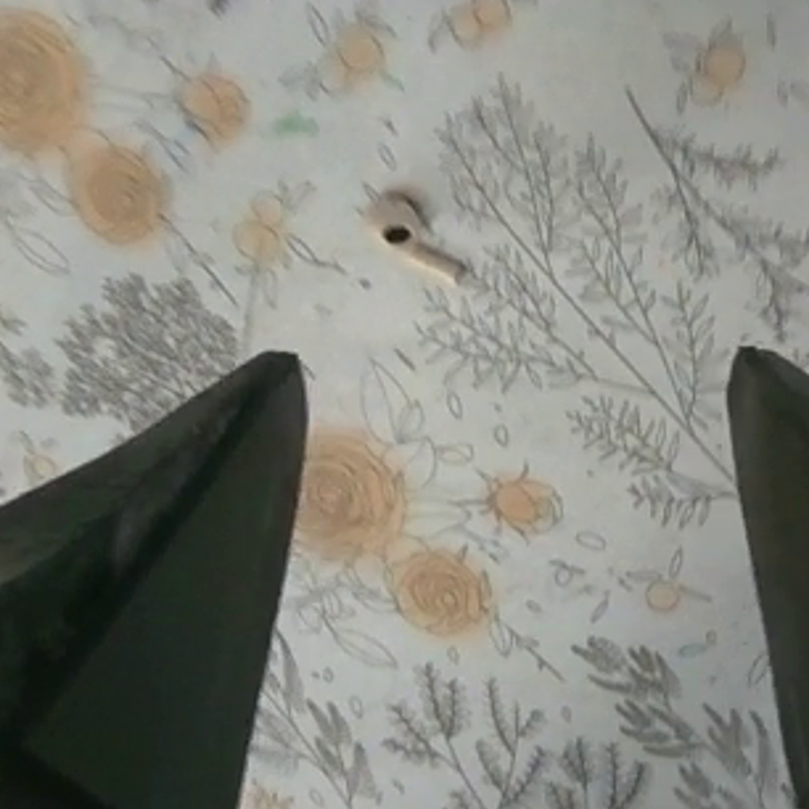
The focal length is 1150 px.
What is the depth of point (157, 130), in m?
0.32
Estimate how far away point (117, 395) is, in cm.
33.6
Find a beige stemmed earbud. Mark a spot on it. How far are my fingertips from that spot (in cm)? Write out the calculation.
Where the fingertips would meet: pixel (514, 376), depth ~ 14.9 cm
Beige stemmed earbud: pixel (397, 215), depth ~ 30.9 cm
Forward = object depth - fingertip depth = 30.9 - 14.9 = 16.0 cm
Right of the fingertips ~ -3.2 cm
Down from the fingertips ~ -2.4 cm
Total distance = sqrt(forward**2 + right**2 + down**2) = sqrt(16.0**2 + (-3.2)**2 + (-2.4)**2) = 16.5 cm
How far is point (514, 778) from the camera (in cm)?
34.4
